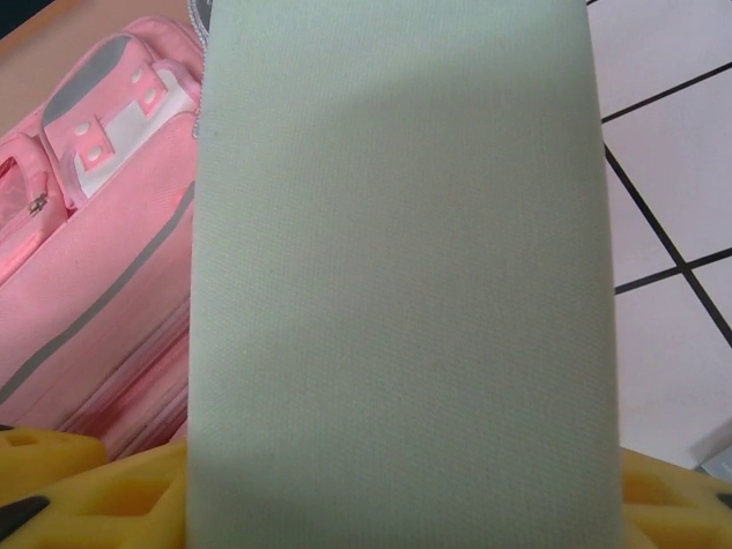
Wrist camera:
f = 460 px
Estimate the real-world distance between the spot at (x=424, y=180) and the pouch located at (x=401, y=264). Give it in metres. About 0.012 m.
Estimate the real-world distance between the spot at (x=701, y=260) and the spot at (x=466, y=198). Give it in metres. About 0.200 m.
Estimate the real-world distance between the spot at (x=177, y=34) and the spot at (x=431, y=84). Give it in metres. About 0.384 m.
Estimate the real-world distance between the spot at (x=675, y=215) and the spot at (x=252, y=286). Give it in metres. About 0.230 m.
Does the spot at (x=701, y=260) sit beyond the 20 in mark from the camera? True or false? false
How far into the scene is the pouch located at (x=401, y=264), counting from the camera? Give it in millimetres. Depth: 62 mm.
